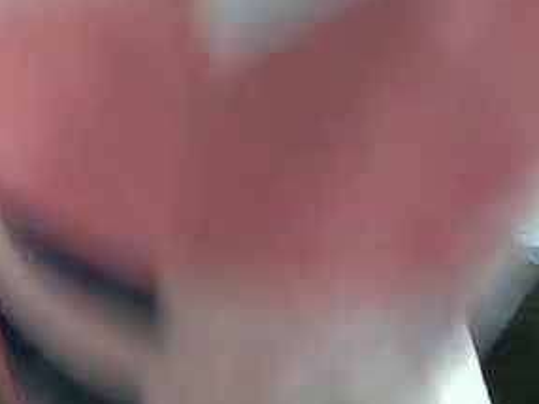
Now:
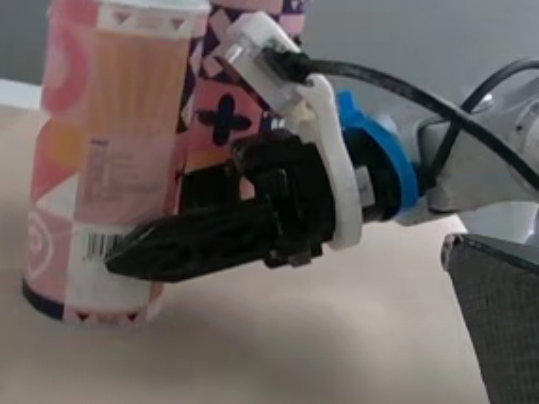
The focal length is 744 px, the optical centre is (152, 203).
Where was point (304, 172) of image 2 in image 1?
out of view
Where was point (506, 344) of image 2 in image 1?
on the gripper
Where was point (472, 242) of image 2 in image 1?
on the gripper
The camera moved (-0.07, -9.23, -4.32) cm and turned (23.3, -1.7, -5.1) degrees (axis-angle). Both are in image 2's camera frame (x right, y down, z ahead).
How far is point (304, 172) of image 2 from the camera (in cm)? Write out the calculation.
Match in image 1: out of view, so can't triangulate
Depth by eye ≈ 32.2 cm
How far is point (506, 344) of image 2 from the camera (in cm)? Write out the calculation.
Match in image 1: it moves with the camera, so can't triangulate
Depth by eye ≈ 8.7 cm
